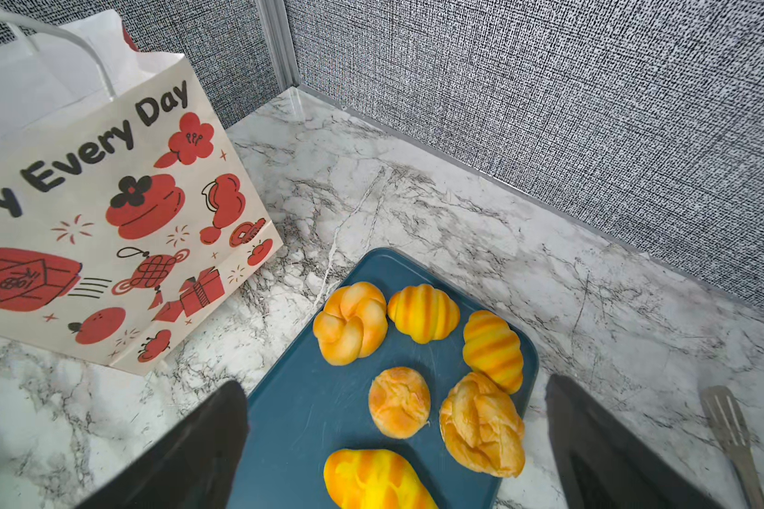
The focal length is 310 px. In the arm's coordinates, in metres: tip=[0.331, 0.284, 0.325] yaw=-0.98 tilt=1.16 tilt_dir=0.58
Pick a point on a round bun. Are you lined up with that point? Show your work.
Round bun: at (398, 401)
Where the gripper would land if lowered straight down: (389, 469)
Offset right in the picture ≈ 0.009 m
Offset up in the picture ≈ 0.055 m
Picture right, in the arm's axes = (cos(yaw), sin(yaw)) = (cos(-0.98), sin(-0.98)) = (0.557, -0.830)
Picture up, in the arm's axes = (-sin(yaw), cos(yaw)) = (0.830, 0.557)
Move = offset right * picture right + offset up * picture up = 0.009 * (0.557, -0.830) + 0.055 * (0.830, 0.557) = (0.051, 0.023) m
Target = tip + move = (0.331, 0.284) + (0.051, 0.023) = (0.382, 0.307) m
Length of the move = sqrt(0.051^2 + 0.023^2) = 0.056 m
Lined up (within 0.02 m)? 0.056 >= 0.02, so no
